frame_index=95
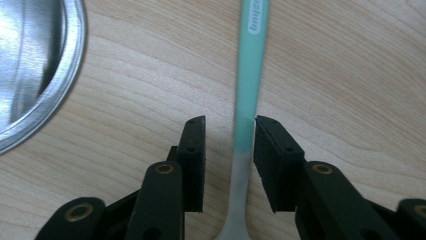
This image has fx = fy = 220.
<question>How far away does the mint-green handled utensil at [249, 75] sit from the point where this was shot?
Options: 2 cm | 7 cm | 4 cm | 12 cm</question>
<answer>12 cm</answer>
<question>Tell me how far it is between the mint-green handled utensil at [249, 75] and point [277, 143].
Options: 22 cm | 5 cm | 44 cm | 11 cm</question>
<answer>5 cm</answer>
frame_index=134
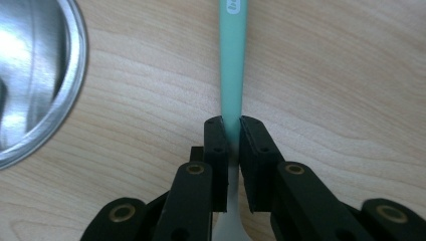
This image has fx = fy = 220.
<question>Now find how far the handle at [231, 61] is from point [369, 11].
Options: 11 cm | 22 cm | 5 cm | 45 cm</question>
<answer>11 cm</answer>
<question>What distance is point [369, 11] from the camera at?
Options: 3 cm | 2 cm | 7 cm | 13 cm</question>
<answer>13 cm</answer>
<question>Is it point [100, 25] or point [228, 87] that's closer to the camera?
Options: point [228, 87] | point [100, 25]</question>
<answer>point [228, 87]</answer>
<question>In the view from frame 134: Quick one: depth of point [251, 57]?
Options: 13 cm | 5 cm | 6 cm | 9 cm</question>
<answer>13 cm</answer>
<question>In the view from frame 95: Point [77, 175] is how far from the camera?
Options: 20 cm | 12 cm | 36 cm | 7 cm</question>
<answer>12 cm</answer>
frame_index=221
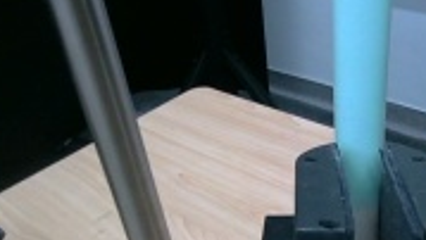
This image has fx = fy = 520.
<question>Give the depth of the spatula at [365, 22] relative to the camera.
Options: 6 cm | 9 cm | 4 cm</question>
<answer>9 cm</answer>
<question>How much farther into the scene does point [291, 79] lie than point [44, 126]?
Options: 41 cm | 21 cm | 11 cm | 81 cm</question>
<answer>41 cm</answer>
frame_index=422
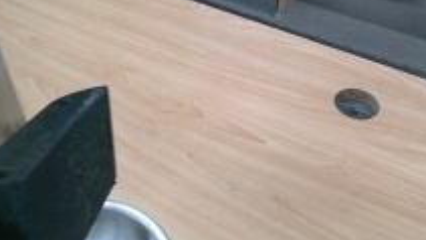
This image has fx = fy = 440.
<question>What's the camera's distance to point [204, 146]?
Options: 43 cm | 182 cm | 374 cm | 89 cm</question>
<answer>43 cm</answer>
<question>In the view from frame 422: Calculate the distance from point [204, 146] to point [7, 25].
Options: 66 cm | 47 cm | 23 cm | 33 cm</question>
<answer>33 cm</answer>
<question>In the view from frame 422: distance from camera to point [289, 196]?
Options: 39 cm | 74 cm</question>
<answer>39 cm</answer>
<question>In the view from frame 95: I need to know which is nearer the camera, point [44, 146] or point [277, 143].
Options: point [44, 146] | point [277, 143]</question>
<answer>point [277, 143]</answer>
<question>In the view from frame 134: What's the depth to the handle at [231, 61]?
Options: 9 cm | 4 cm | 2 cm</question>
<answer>9 cm</answer>
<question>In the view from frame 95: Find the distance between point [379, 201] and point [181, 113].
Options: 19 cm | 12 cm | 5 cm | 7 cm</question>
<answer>12 cm</answer>
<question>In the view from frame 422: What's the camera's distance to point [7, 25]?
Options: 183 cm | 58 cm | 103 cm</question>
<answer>58 cm</answer>
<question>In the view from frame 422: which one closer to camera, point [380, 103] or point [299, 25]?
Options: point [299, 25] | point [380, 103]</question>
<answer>point [380, 103]</answer>
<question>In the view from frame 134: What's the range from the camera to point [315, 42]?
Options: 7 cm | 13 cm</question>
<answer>13 cm</answer>
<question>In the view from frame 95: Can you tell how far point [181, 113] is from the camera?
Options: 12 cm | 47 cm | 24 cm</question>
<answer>12 cm</answer>
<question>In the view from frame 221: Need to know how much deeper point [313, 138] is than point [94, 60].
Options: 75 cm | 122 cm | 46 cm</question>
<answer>46 cm</answer>
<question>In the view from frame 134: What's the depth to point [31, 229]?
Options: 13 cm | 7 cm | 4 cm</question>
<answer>13 cm</answer>
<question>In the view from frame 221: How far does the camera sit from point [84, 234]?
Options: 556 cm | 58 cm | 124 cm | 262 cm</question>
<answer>58 cm</answer>
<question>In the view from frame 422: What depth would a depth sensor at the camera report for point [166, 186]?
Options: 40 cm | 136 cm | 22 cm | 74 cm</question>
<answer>40 cm</answer>
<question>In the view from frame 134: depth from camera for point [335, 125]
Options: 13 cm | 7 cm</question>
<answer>13 cm</answer>
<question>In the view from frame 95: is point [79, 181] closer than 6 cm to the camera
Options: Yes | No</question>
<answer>No</answer>
